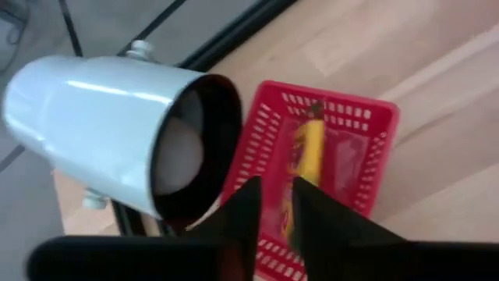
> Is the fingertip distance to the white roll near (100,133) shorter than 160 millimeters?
yep
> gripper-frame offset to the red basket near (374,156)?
86 millimeters to the right / 22 millimeters down / 86 millimeters forward
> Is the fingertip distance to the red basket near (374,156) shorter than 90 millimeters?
nope
